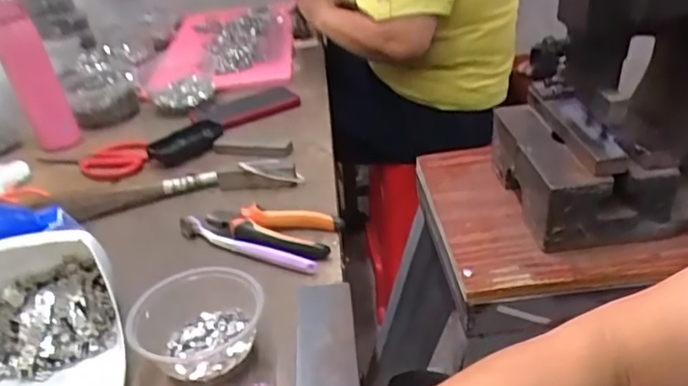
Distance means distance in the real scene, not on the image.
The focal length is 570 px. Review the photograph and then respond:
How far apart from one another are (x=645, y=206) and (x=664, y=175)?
1.40 inches

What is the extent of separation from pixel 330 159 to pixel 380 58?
45.0 cm

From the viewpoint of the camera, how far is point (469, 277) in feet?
1.880

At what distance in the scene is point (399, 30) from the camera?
3.598 ft

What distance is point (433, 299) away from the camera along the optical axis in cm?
89.8

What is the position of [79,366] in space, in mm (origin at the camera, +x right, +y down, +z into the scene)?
(-221, 146, 462)

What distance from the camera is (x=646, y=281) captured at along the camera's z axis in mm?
556

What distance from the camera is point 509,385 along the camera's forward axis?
316 millimetres

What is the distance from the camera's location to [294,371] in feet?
1.440

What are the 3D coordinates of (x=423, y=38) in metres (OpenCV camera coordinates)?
(0.153, -0.292, 1.116)

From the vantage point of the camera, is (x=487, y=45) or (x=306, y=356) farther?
(x=487, y=45)

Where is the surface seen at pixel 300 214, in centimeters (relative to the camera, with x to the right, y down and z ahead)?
(-4.6, 2.4, 61.3)

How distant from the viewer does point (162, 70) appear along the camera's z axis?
1095 mm

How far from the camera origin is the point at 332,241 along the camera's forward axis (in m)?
0.592

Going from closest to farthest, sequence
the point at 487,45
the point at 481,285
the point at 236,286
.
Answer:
the point at 236,286, the point at 481,285, the point at 487,45

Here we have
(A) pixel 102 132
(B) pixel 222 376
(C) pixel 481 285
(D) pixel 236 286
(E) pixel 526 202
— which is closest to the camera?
(B) pixel 222 376

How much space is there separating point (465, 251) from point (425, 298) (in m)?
0.307

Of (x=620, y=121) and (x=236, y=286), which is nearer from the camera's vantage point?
(x=236, y=286)

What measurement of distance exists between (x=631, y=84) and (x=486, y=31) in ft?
1.576

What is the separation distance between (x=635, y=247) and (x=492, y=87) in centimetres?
67.5

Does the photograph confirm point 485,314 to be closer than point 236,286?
No

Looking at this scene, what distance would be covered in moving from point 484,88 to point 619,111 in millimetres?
653

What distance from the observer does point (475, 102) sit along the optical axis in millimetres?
1219
